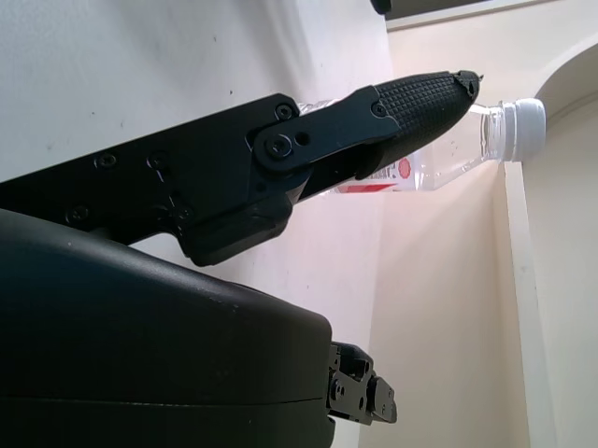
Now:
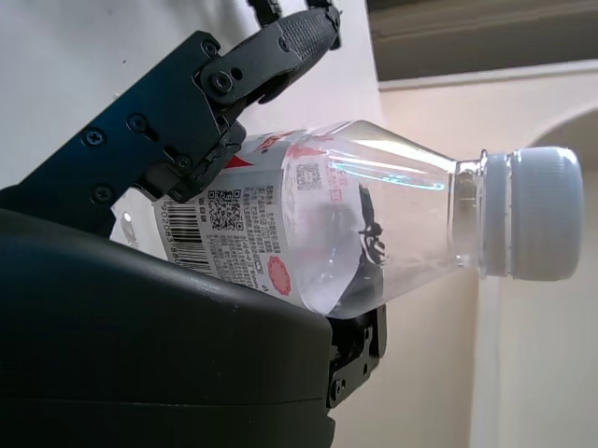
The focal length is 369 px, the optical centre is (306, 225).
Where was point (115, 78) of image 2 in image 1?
[226, 96]
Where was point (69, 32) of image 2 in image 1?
[186, 53]
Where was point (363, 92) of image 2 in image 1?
[379, 43]
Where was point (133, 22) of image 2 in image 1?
[229, 23]
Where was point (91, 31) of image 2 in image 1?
[201, 46]
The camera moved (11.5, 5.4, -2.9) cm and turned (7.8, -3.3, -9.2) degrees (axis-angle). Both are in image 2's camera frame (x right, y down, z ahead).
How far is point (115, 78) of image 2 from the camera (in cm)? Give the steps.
Match in image 1: (226, 96)
Lens distortion: small
With the camera's turn undone = (226, 96) rotated by (-7.8, 3.3, 9.2) degrees = (267, 142)
Shift in x = 267 - 115 = 152 px
Pixels from centre = 267 - 306 = -39 px
Depth = (focal length · move right - pixels from centre · move ahead) / shift = (369 · 11.5 - (-39) · (-2.9)) / 152 = (4243.5 - 113.1) / 152 = 4130.4 / 152 = 27.2 cm
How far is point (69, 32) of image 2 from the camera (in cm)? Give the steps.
Match in image 1: (186, 53)
Lens distortion: small
With the camera's turn undone = (186, 53) rotated by (-7.8, 3.3, 9.2) degrees = (238, 99)
Shift in x = 238 - 69 = 169 px
Pixels from centre = 238 - 306 = -68 px
Depth = (focal length · move right - pixels from centre · move ahead) / shift = (369 · 11.5 - (-68) · (-2.9)) / 169 = (4243.5 - 197.2) / 169 = 4046.3 / 169 = 23.9 cm
